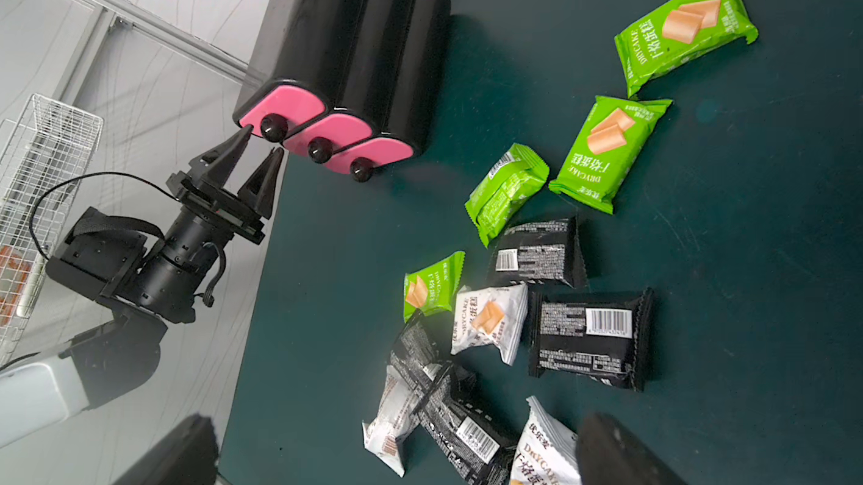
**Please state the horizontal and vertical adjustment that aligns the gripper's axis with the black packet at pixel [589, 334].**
The in-plane displacement from the gripper axis to the black packet at pixel [589, 334] amounts to 12.5 centimeters to the right and 9.2 centimeters down.

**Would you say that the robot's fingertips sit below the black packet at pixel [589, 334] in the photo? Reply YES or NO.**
YES.

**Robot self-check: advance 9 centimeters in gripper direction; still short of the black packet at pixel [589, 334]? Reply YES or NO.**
YES

